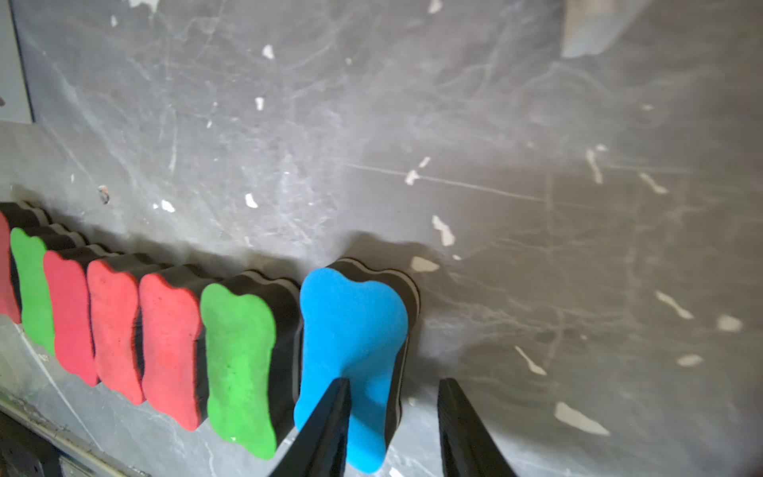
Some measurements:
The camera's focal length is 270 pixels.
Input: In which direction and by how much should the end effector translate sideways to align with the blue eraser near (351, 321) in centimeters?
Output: Left by 1.4 centimetres.
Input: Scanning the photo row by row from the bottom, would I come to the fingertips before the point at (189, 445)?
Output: No.
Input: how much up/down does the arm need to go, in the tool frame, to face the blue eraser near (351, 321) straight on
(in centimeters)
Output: Up by 2.4 centimetres.
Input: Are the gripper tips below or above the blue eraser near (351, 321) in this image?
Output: Below.
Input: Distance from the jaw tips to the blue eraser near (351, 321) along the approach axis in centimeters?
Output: Approx. 0.7 centimetres.
